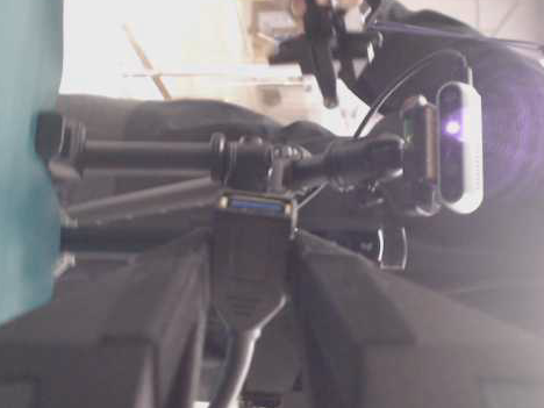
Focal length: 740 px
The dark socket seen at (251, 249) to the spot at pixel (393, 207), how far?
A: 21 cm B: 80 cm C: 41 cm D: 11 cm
C
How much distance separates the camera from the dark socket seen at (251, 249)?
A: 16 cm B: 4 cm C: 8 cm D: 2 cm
A
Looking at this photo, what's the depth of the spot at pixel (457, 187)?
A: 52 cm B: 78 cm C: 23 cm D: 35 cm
A
